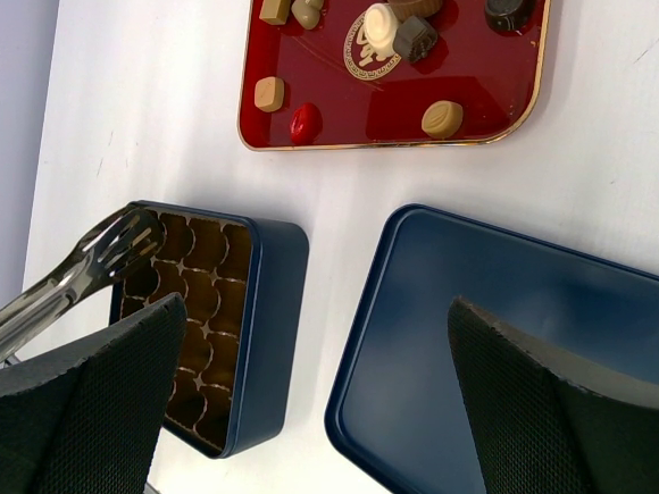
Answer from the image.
### Give me the depth of pixel 426,433. Tell me briefly.
Pixel 426,433 sits about 28.9 cm away.

### distance camera pixel 57,446
Tell me briefly.
7.8 cm, roughly.

### Pick the nearer of pixel 433,420 and pixel 622,74. Tell me briefly.
The closer one is pixel 622,74.

### If I drew a straight line from pixel 622,74 to pixel 645,73, how long would it be? Tell me briefly.
I'd say 1.0 cm.

### Please report the distance between the lens and pixel 645,73. Tell me briefly.
It's 23.1 cm away.

